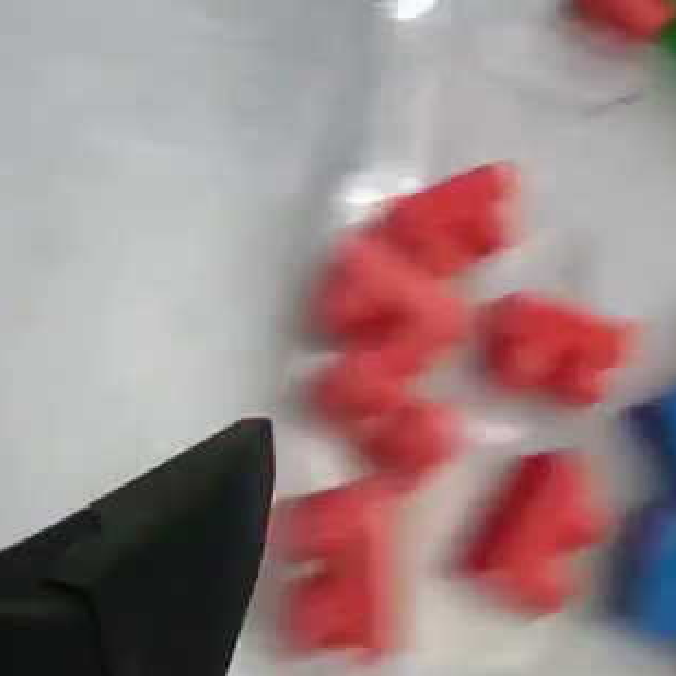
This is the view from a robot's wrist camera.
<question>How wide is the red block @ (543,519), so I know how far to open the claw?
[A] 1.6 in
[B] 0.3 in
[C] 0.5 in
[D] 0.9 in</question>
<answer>[A] 1.6 in</answer>
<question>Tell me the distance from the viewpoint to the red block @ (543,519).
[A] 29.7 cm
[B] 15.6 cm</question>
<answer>[A] 29.7 cm</answer>
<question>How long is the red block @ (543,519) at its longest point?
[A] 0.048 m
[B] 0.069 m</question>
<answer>[B] 0.069 m</answer>
